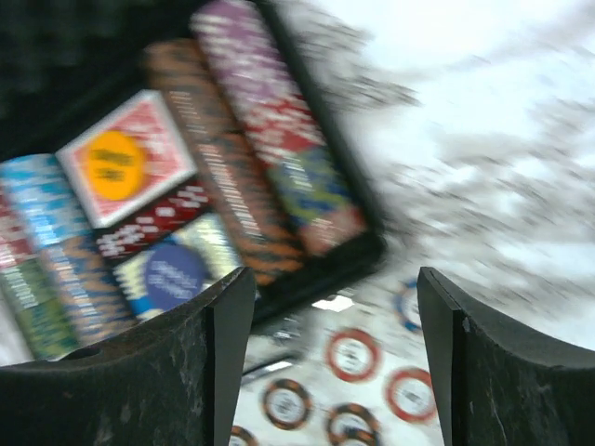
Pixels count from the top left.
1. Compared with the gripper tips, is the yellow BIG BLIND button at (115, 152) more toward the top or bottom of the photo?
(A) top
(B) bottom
(A)
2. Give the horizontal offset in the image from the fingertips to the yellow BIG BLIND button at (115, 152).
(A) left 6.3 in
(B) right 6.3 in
(A)
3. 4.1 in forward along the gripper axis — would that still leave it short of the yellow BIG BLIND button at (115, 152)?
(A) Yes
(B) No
(A)
